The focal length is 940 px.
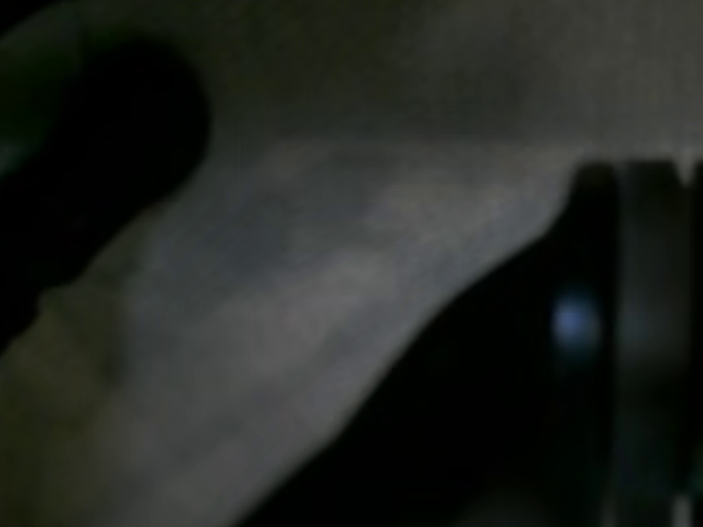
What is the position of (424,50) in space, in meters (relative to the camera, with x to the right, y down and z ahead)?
(0.052, -0.147, 0.667)

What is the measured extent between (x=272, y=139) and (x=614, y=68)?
26.6 centimetres

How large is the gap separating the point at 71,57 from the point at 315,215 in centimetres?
19.7

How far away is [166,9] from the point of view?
0.709 m

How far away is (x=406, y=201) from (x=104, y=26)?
0.238 meters

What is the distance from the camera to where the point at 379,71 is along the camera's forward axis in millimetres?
688

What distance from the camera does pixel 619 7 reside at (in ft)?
1.967

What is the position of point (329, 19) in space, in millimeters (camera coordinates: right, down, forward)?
(-11, -166, 675)

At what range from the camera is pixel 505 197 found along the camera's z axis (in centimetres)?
72.2

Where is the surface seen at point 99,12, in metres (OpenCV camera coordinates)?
(-0.164, -0.172, 0.727)

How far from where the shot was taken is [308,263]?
82.2 centimetres

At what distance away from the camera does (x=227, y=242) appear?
2.734 feet

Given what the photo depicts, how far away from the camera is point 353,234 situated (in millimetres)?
788

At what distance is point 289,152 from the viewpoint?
0.755 meters

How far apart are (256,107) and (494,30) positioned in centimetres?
19.3

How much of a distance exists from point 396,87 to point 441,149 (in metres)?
0.056

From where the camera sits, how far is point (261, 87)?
72.7cm

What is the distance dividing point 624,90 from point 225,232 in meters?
0.353
